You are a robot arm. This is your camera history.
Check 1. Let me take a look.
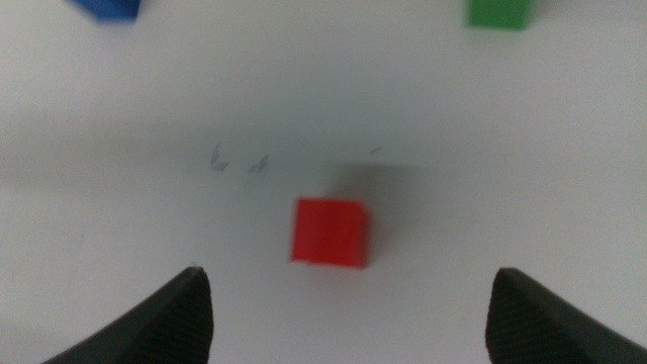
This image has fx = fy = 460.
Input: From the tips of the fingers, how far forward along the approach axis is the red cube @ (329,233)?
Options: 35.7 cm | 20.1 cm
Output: 20.1 cm
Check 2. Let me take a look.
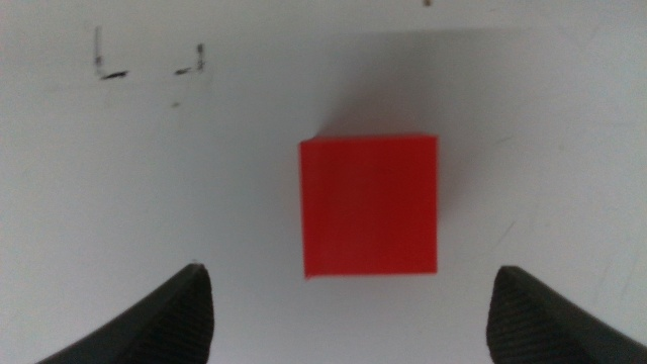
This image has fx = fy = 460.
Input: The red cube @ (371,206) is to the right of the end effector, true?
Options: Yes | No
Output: Yes
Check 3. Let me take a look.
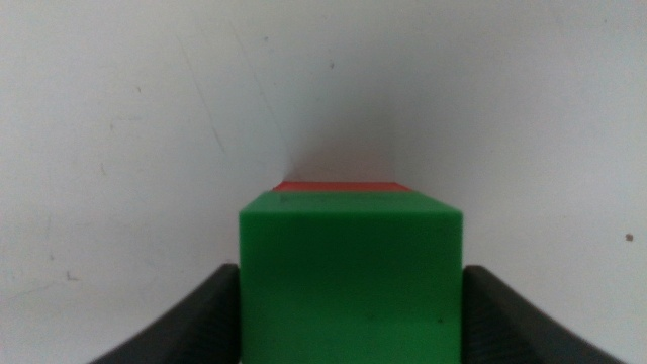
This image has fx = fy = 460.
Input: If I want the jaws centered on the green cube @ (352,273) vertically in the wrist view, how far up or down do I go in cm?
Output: up 1.6 cm
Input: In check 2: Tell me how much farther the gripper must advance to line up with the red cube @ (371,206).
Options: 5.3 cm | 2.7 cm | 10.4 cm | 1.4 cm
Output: 5.3 cm
